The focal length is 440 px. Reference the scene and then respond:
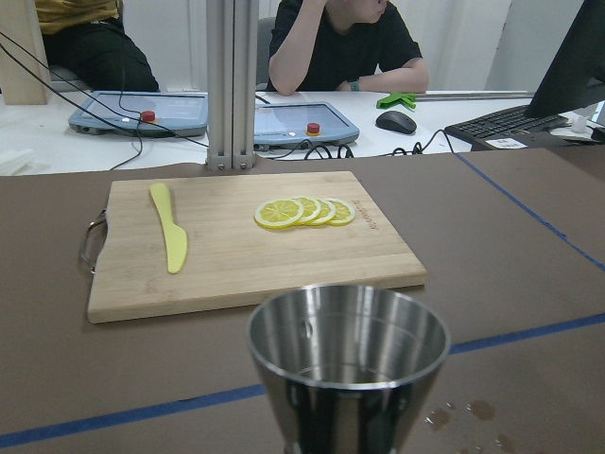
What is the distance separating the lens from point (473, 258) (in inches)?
20.59

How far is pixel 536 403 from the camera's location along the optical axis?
35.9 centimetres

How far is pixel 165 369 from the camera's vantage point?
35.4cm

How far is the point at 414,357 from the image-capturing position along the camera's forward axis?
6.13 inches

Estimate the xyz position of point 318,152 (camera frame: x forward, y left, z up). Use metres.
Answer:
(0.991, -0.034, 0.173)

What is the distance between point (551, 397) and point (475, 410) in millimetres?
73

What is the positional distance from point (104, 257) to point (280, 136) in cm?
60.0

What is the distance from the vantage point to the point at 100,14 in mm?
1402

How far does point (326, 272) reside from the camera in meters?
0.448

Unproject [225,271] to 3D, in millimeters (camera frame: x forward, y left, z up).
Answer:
(435, 77, -42)

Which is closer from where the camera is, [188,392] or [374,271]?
[188,392]

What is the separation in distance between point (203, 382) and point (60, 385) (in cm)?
10.7

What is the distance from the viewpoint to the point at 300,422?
0.408ft

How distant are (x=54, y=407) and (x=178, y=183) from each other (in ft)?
1.037

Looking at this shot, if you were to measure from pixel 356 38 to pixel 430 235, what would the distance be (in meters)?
1.044

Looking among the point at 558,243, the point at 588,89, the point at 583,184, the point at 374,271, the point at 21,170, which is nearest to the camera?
the point at 374,271

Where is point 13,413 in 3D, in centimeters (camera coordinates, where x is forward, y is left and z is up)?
(31.1, 20.6, -13.1)

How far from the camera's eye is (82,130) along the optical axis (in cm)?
96.0

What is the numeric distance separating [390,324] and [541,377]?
0.955 feet

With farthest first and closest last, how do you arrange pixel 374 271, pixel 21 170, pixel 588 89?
1. pixel 588 89
2. pixel 21 170
3. pixel 374 271

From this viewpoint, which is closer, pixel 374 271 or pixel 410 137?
pixel 374 271

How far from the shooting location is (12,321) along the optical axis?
381 millimetres

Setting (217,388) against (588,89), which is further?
(588,89)
